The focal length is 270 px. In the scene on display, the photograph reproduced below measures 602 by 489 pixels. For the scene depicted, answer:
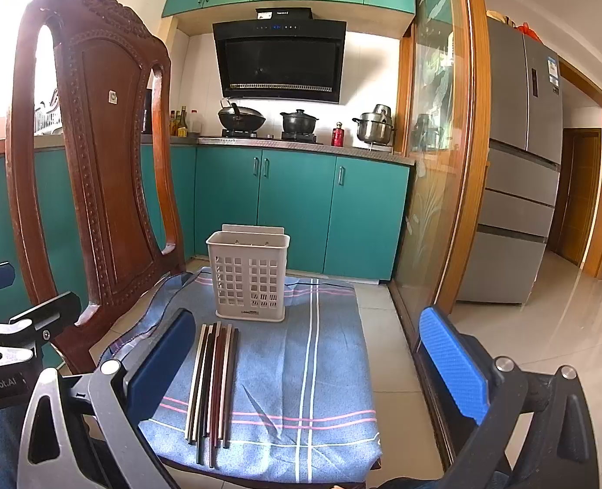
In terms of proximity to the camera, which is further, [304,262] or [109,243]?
[304,262]

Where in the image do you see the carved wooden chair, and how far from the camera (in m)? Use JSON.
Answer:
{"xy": [95, 158], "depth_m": 0.305}

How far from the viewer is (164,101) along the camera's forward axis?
48.5cm

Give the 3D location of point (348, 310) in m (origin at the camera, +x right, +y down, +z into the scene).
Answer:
(0.095, 0.134, 0.528)

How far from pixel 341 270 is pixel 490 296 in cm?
99.5

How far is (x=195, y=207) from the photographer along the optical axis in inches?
62.27

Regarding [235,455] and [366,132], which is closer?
[235,455]

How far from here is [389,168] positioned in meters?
1.395

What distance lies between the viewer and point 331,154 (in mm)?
1407

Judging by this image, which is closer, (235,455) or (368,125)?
(235,455)

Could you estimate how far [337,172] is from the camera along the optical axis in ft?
4.715

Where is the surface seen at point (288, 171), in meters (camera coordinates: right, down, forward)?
(-0.072, -0.408, 1.463)

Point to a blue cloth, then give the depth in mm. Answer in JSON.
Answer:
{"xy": [295, 376], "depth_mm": 364}

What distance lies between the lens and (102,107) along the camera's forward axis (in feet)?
0.984

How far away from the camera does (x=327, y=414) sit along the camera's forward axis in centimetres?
29.4

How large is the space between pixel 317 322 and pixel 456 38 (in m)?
1.218

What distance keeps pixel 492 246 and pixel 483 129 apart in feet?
2.408

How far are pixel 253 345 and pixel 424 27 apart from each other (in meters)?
1.845

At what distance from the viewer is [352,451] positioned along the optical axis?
23.1cm
